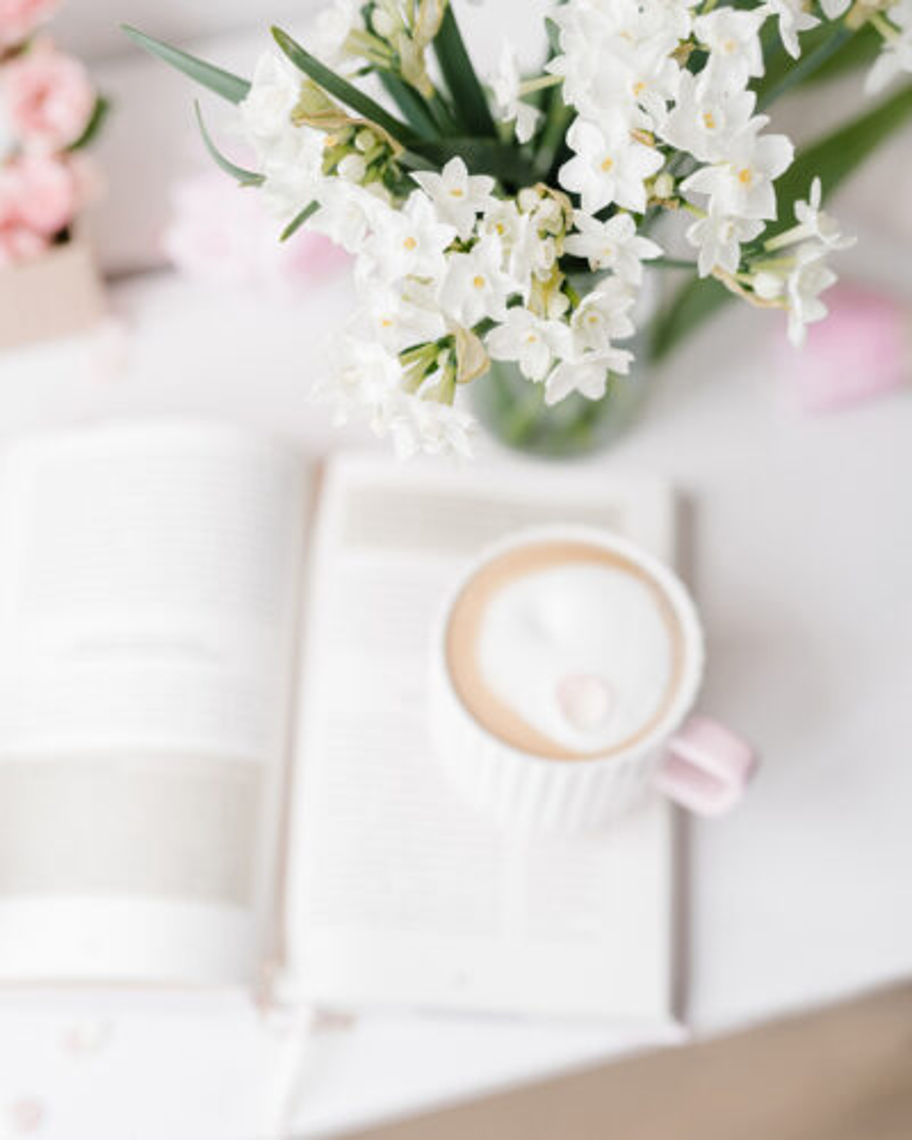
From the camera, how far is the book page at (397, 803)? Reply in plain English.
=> About 762mm from the camera.
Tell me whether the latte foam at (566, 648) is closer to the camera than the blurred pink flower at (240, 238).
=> yes
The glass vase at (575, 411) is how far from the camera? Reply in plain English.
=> Looks like 802mm.
